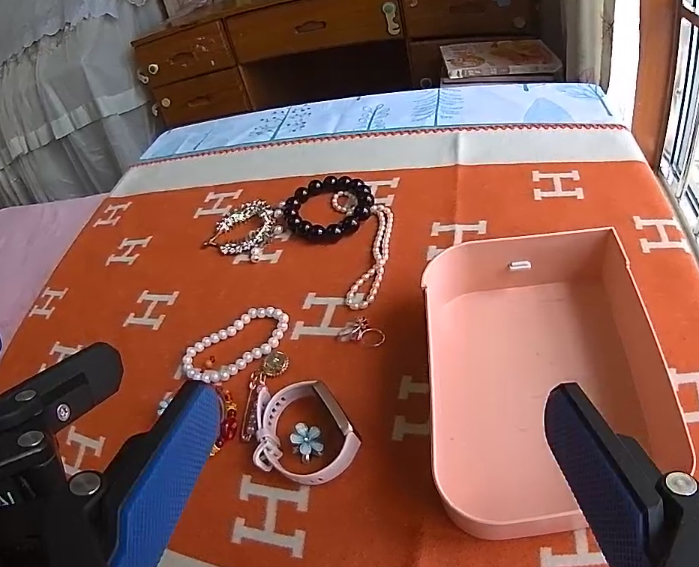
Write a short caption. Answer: Jewelry spread out next to an empty tray on a patterned orange cloth.
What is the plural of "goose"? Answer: The plural of "goose" is "geese".
Nearer to camera: the silver brooch at (243, 230), or the empty pink tray at (534, 368)? Answer: the empty pink tray
What's the z-distance of the spot at (359, 479) from the camera (m)? Answer: about 0.261 metres
How far does the pink wristband at (308, 432) lie from the point of view of this shot (m)? Answer: about 0.290 metres
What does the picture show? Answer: A gripper's two blue-padded fingers are over an orange cloth patterned with pale H shapes, where assorted jewelry and a pink wristband lie beside an empty pink tray.
